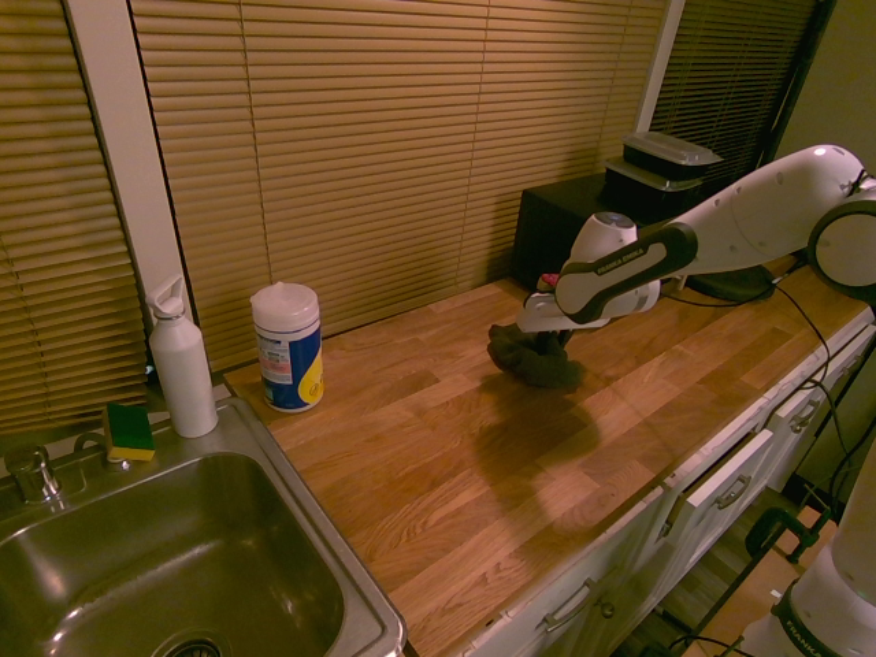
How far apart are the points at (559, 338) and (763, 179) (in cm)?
53.7
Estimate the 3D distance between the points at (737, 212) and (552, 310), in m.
0.400
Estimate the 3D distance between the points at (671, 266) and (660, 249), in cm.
2.6
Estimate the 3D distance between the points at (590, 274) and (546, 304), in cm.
18.7
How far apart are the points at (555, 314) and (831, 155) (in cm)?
51.4
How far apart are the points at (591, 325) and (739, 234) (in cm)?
43.7
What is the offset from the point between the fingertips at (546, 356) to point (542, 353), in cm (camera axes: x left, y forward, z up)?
1.4, -2.7, 0.7
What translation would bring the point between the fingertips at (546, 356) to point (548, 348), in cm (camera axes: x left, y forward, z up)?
0.5, -4.0, 1.9
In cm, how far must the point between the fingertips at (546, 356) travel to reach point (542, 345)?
4.5
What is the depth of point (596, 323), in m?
1.080
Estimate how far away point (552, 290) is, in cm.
99.9
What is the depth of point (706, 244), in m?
0.688
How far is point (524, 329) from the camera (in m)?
1.032
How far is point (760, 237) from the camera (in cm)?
64.7
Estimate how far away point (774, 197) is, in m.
0.617
